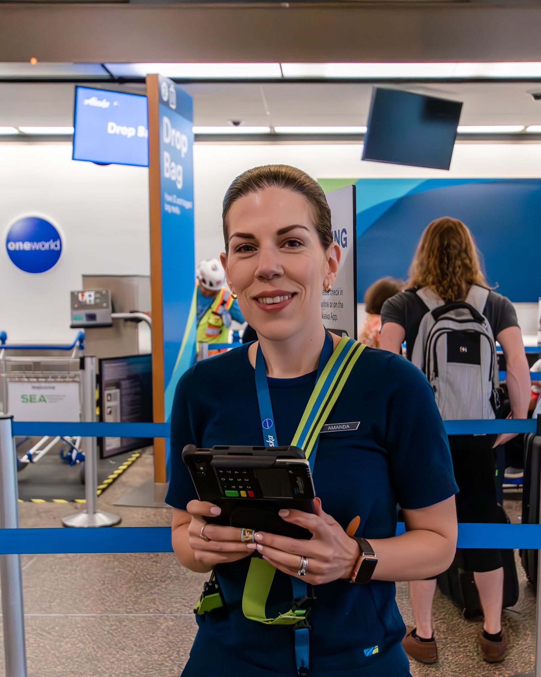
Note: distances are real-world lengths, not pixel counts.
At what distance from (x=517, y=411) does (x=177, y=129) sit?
3449mm

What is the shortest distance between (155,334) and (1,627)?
7.27ft

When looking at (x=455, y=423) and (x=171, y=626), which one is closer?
(x=455, y=423)

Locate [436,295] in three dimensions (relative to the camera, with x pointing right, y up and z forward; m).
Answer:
(0.73, 0.19, 2.57)

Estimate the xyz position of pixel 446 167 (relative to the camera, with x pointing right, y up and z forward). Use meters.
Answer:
(0.99, 0.96, 3.31)

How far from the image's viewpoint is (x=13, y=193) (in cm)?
823

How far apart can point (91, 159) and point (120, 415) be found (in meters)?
1.91

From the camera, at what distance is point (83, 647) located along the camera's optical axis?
2.66 metres

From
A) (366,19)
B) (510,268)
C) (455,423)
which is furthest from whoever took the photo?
(510,268)

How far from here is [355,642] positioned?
0.95m

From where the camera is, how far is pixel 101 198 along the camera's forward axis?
8125 millimetres

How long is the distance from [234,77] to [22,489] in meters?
4.30

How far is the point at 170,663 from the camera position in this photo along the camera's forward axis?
8.26 feet

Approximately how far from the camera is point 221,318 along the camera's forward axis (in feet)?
20.9

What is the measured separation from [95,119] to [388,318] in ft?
9.74

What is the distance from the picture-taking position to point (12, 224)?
8.21 m

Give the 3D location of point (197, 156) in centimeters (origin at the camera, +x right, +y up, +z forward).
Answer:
(-100, 250, 807)

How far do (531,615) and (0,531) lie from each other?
8.72 ft

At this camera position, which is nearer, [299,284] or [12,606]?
[299,284]

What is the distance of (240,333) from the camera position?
7.66 metres

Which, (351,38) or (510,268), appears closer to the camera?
(351,38)

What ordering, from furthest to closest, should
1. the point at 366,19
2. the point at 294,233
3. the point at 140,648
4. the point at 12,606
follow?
the point at 366,19
the point at 140,648
the point at 12,606
the point at 294,233

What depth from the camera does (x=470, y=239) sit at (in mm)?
2629
